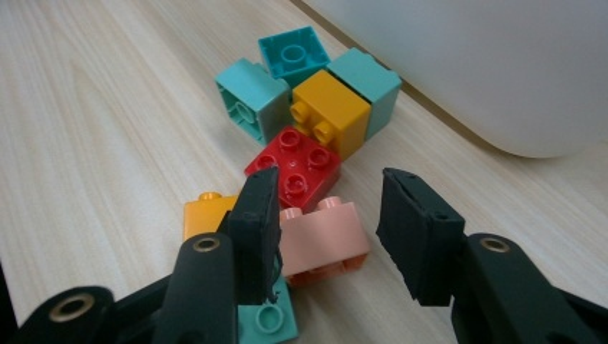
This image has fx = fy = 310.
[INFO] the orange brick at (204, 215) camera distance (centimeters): 11.2
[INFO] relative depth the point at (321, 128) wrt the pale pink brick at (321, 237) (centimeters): 3.9
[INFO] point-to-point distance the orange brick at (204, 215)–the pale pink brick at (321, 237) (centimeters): 4.5
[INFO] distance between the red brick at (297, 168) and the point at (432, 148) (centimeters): 7.4
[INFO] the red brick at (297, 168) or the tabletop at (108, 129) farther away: tabletop
